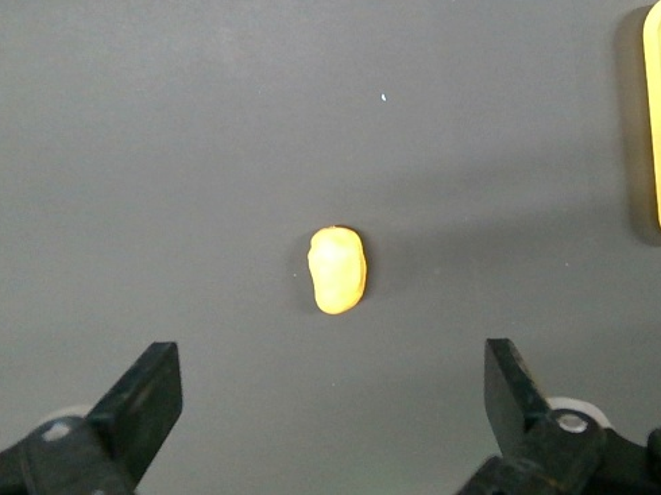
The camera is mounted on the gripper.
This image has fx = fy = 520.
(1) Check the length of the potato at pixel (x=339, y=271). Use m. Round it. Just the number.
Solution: 0.09
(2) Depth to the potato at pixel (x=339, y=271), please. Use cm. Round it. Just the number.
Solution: 53
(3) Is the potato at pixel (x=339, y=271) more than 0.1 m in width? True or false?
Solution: false
